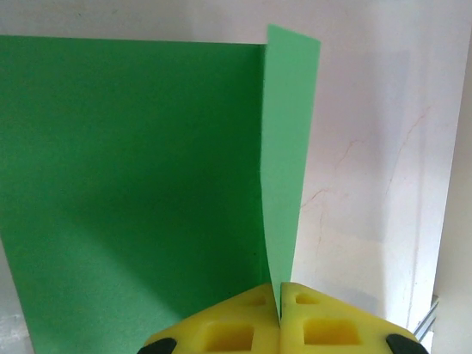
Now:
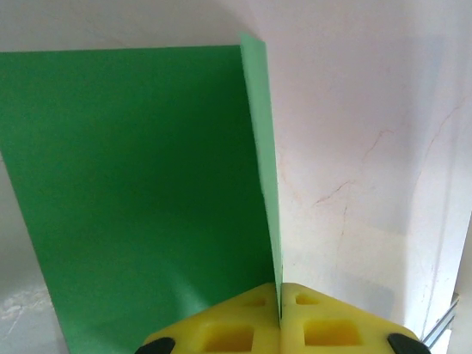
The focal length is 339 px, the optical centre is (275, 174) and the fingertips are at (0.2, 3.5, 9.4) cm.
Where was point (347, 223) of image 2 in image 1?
[324, 230]
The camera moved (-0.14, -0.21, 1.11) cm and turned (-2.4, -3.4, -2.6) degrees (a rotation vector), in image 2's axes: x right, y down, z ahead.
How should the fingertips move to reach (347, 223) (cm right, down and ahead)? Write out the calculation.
Same point in image 1: (324, 230)
Lens distortion: small
With the camera's turn undone = (324, 230) rotated by (2.4, 3.4, 2.6) degrees = (342, 219)
Disparity in x = 342 - 347 = -5 px, too small to triangulate
Depth ≈ 23.1 cm
Right of the camera = (x - centre x) * depth / focal length = (347 - 275) * 23.1 / 339 = 4.9 cm
Down from the camera = (y - centre y) * depth / focal length = (223 - 174) * 23.1 / 339 = 3.3 cm
From the fingertips = (right, down, depth) - fingertips = (4.9, 3.3, 23.1) - (0.2, 3.5, 9.4) = (4.7, -0.2, 13.7) cm
Between the fingers? no
